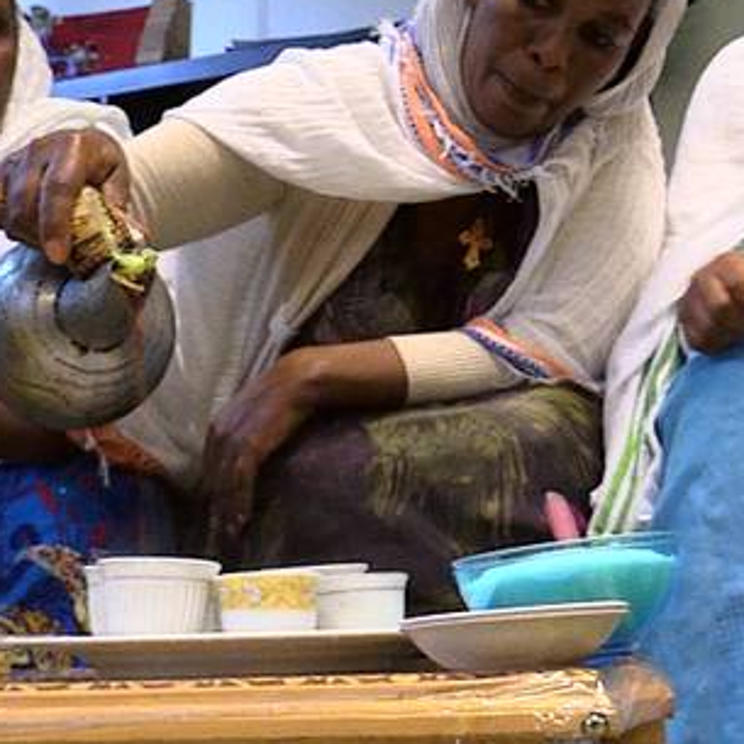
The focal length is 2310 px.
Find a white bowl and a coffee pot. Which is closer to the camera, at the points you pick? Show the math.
White bowl: at (515, 635), depth ≈ 177.8 cm
Coffee pot: at (76, 325), depth ≈ 233.3 cm
Compare the depths: 177.8 < 233.3
Closer: white bowl
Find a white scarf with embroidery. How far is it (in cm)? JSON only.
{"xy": [386, 167], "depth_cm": 294.0}
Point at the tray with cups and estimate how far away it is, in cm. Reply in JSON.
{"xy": [230, 620], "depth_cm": 202.2}
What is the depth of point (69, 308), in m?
2.332
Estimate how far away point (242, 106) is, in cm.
299.1
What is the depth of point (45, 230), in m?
2.388
